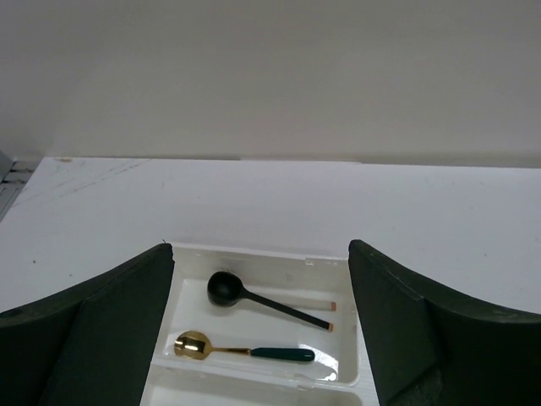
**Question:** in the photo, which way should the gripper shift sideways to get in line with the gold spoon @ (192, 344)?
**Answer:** Left

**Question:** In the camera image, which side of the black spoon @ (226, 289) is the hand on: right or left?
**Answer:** Right

